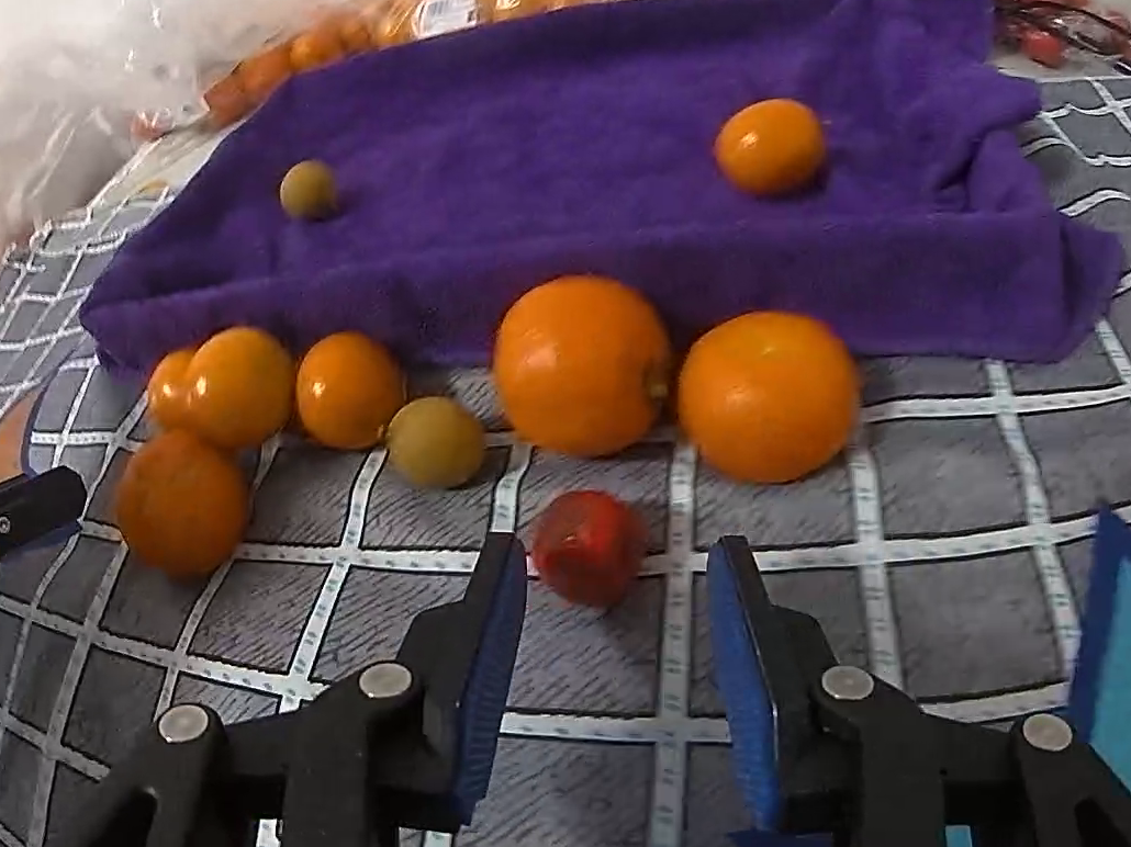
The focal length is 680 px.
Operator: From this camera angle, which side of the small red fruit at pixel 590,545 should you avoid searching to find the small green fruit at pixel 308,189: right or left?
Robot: right
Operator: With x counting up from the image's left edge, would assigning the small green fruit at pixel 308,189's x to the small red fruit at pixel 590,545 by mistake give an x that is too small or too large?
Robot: too small
